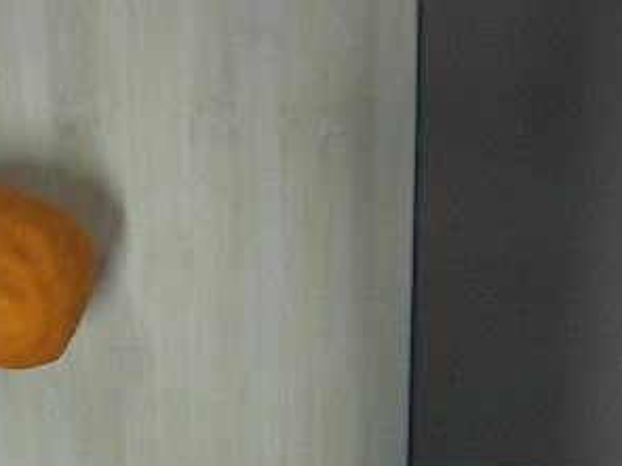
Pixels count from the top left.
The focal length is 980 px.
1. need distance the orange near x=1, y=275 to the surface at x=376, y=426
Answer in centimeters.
18.7 cm.
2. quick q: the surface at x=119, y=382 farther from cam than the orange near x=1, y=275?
Yes.
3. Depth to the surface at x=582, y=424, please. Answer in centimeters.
46.3 cm.
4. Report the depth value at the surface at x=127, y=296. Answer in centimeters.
42.7 cm.
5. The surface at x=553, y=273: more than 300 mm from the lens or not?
Yes.
